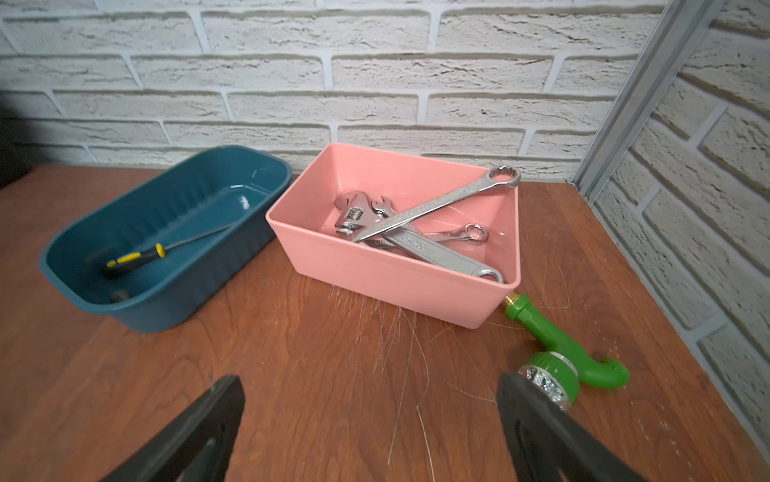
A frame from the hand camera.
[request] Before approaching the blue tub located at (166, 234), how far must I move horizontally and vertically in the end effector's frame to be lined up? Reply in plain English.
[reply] In the gripper's own frame, pointing the fingers straight at the blue tub located at (166, 234) calls for a shift of 292 millimeters left and 72 millimeters down.
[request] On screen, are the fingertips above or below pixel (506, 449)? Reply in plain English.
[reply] In the picture, the fingertips are above pixel (506, 449).
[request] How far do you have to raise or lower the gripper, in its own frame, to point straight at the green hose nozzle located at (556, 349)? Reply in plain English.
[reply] The gripper's vertical error to the green hose nozzle located at (556, 349), expressed in its own frame, is 100 millimeters down.
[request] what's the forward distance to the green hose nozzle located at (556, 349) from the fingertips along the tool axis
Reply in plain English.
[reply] Only counting the approach direction, the green hose nozzle located at (556, 349) is forward of the fingertip plane by 112 millimeters.
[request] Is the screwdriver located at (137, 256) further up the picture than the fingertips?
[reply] Yes.
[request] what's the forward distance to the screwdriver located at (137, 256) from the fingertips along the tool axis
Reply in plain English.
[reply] Only counting the approach direction, the screwdriver located at (137, 256) is forward of the fingertip plane by 220 millimeters.
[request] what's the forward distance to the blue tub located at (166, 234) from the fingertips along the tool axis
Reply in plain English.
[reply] Only counting the approach direction, the blue tub located at (166, 234) is forward of the fingertip plane by 270 millimeters.
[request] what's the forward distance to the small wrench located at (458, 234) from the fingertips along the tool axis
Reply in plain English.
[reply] Only counting the approach direction, the small wrench located at (458, 234) is forward of the fingertip plane by 256 millimeters.
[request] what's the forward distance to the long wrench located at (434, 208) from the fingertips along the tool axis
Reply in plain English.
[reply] Only counting the approach direction, the long wrench located at (434, 208) is forward of the fingertip plane by 255 millimeters.
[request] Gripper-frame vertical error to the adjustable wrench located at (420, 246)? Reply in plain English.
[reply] In the tool frame, the vertical correction needed to align with the adjustable wrench located at (420, 246) is 59 millimeters down.
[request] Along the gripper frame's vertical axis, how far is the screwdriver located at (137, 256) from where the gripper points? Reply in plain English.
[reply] The gripper's vertical error to the screwdriver located at (137, 256), expressed in its own frame, is 77 millimeters down.
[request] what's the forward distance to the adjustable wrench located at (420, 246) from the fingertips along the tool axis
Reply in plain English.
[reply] Only counting the approach direction, the adjustable wrench located at (420, 246) is forward of the fingertip plane by 215 millimeters.
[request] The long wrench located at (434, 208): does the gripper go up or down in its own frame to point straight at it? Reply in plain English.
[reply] To aim directly at the long wrench located at (434, 208), the end effector must shift, in its own frame, down.
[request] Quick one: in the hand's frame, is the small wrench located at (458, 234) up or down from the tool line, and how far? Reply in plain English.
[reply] The TCP, moving up or down in the gripper frame to center on the small wrench located at (458, 234), needs to go 64 millimeters down.
